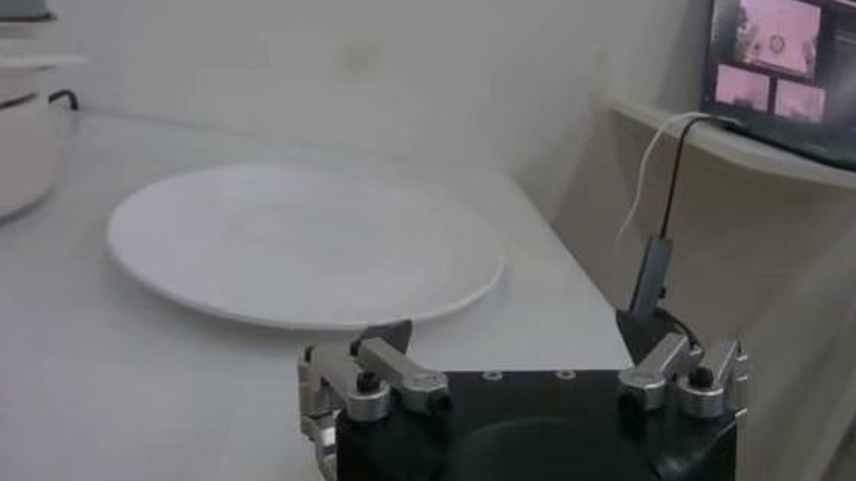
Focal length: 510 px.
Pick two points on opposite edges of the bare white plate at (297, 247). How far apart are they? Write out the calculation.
Physical size ≈ 29.1 cm
Edges: (107, 231), (504, 263)
Size in the image = √((504 − 107)² + (263 − 231)²) = 398 px
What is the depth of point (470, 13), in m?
0.745
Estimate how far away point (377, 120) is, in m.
0.765
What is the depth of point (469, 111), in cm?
79.1
